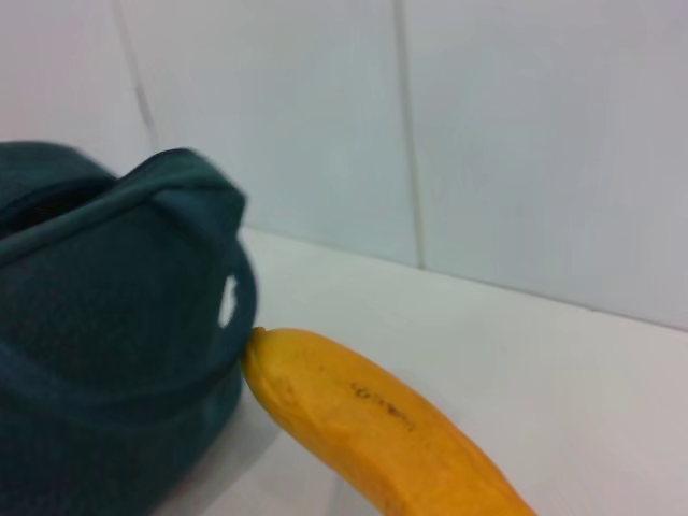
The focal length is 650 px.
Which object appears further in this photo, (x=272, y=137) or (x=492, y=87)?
(x=272, y=137)

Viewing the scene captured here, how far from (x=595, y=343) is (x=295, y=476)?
0.740 ft

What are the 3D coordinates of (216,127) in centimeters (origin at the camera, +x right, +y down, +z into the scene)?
(-13.9, -13.7, 67.3)

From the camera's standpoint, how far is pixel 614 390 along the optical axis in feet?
1.359

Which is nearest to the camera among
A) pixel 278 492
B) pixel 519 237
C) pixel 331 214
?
pixel 278 492

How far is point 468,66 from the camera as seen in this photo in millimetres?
461

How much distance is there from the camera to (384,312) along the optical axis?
0.543m

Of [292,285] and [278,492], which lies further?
[292,285]

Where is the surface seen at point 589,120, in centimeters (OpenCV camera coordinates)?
(15.5, -9.0, 42.5)

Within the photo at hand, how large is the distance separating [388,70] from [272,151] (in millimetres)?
174

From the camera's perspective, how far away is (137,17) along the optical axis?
671 millimetres

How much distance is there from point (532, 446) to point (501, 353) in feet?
0.296

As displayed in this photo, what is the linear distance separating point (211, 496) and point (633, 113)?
1.130 ft

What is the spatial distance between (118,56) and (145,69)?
4.5 centimetres

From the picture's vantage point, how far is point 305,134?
0.593m

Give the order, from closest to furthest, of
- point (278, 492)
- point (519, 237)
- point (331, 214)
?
point (278, 492) → point (519, 237) → point (331, 214)

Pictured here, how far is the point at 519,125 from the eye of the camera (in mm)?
456

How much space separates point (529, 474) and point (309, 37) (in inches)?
14.74

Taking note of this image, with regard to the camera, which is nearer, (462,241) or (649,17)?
(649,17)

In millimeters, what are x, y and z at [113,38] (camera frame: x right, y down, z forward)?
(-258, -241, 712)

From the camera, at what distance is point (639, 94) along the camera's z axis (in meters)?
0.399

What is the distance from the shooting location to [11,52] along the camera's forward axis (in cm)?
87.6

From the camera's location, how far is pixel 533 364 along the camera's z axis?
44.5cm
